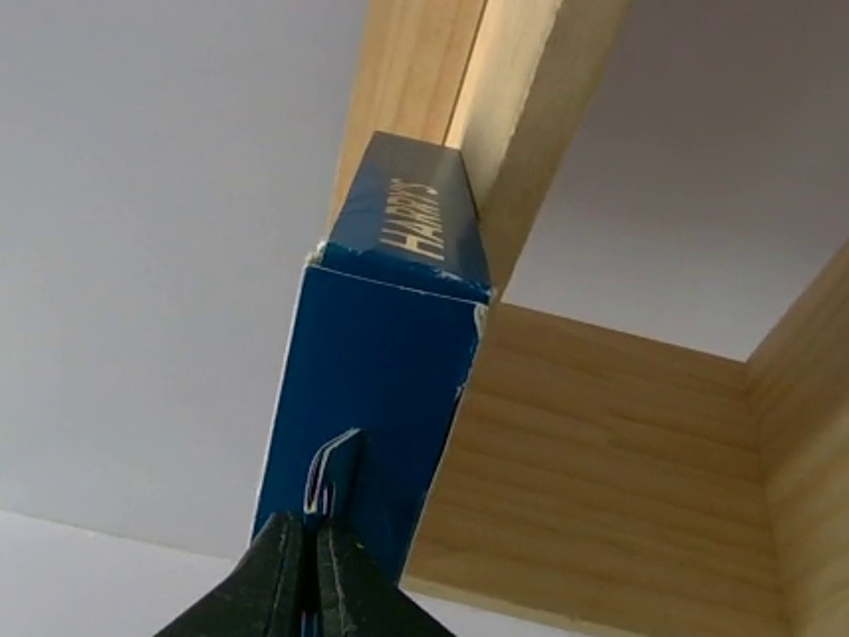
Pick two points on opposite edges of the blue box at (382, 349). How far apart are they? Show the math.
True span ≈ 3.3 cm
Edge pixels: (294, 320), (467, 378)
Span in the image = √((467 − 294)² + (378 − 320)²) = 182 px
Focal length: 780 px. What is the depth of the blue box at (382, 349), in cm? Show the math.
Depth = focal length × true span / span in the image = 780 × 3.3 / 182 = 14.1 cm
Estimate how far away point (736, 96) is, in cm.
40.6
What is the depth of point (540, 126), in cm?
18.1
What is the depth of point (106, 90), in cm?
47.1
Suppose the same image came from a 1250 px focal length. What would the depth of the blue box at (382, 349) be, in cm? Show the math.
Depth = focal length × true span / span in the image = 1250 × 3.3 / 182 = 22.7 cm
